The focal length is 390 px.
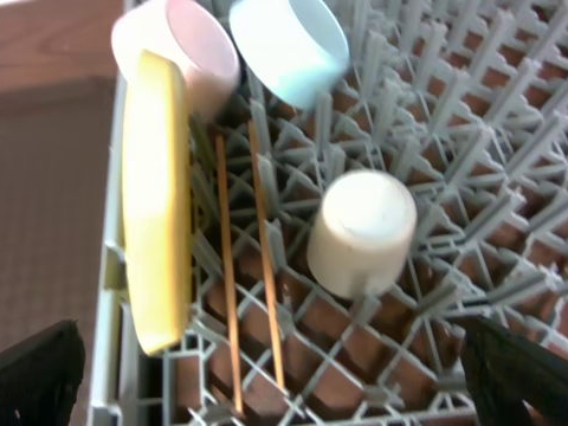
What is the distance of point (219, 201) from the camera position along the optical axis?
34.4 cm

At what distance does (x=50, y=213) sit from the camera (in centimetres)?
37.0

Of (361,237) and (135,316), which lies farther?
(361,237)

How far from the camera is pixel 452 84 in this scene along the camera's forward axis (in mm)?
307

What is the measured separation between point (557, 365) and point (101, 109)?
1.498ft

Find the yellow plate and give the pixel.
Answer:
[153,202]

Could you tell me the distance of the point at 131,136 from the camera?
16.6 cm

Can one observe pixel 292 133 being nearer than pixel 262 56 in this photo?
No

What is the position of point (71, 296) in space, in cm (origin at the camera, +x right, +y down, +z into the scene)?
(-19.0, 7.5, 33.4)

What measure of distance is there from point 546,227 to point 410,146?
14.0 cm

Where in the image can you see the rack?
[505, 178]

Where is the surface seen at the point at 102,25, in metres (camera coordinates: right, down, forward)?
(-0.236, -0.244, 0.483)

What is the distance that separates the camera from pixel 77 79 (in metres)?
0.44

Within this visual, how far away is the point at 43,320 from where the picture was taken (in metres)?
0.33

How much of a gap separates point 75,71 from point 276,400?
16.99 inches

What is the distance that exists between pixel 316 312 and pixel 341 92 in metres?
0.23

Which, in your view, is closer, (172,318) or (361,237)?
(172,318)

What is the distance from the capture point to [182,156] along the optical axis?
0.18 meters

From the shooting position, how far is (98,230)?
0.36 metres
